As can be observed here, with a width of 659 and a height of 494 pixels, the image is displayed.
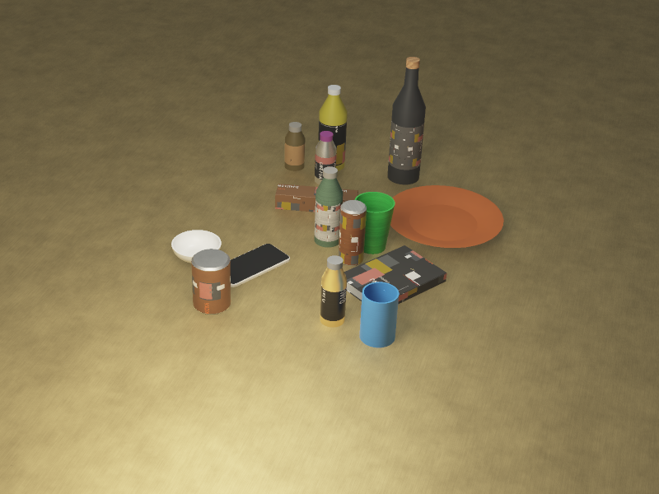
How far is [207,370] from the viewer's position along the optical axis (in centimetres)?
199.3

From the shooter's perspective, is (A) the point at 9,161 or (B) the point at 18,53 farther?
(B) the point at 18,53

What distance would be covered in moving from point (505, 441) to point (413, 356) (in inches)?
10.36

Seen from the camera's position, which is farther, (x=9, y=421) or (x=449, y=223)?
(x=449, y=223)

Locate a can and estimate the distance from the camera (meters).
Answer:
(352, 232), 2.239 meters

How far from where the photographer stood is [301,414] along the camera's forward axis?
6.248 feet

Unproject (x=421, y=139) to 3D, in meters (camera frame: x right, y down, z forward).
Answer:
(0.212, -0.248, 2.535)

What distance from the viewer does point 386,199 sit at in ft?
7.617

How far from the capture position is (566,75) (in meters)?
3.133

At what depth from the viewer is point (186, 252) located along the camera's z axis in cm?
230.4

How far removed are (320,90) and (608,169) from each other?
0.809 metres

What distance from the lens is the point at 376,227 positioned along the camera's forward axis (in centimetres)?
228.4

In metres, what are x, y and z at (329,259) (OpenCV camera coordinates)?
(-0.001, 0.024, 2.056)

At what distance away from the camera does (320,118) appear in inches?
101.01

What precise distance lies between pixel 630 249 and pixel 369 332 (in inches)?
26.87

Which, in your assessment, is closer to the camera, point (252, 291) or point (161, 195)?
point (252, 291)

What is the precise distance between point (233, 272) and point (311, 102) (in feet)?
2.713

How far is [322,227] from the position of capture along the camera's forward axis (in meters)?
2.321
